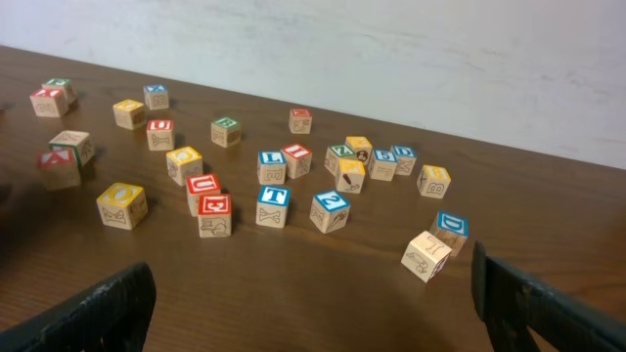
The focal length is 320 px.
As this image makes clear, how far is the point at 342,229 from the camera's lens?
0.339 metres

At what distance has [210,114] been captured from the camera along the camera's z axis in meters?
0.519

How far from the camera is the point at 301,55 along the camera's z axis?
55.9 cm

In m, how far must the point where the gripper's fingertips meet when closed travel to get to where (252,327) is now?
0.170

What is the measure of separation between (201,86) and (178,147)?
0.747 ft

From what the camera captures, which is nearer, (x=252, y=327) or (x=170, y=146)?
(x=252, y=327)

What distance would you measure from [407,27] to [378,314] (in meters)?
0.441

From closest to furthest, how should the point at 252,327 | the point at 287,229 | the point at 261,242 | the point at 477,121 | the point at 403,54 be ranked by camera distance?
the point at 252,327 < the point at 261,242 < the point at 287,229 < the point at 403,54 < the point at 477,121

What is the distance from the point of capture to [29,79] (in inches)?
20.99

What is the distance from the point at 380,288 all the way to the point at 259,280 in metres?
0.108

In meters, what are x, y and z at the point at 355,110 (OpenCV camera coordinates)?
(0.086, -0.120, 0.599)

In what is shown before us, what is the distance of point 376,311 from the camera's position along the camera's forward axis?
264 mm

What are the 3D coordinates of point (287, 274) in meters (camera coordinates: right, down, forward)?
(-0.020, 0.089, 0.282)

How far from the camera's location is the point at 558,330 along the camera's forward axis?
63 mm

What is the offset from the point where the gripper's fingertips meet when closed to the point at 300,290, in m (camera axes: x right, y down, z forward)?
(-0.008, 0.064, 0.175)

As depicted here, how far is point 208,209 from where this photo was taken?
0.292m

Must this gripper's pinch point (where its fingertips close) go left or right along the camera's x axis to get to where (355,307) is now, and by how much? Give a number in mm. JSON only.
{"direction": "right", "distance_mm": 38}

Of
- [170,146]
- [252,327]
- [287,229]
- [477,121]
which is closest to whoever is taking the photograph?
[252,327]

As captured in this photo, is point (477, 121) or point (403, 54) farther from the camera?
point (477, 121)

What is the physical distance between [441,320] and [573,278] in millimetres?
179

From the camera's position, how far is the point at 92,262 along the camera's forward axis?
0.263 m

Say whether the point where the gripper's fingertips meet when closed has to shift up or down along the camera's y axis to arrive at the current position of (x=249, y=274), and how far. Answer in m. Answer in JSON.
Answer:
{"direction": "down", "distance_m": 0.052}

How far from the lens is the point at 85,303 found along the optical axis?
0.218ft

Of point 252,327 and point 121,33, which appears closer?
point 252,327

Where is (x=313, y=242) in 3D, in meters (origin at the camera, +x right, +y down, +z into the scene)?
(0.003, 0.067, 0.318)

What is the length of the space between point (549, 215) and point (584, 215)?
6.0cm

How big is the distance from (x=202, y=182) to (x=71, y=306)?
26.7 centimetres
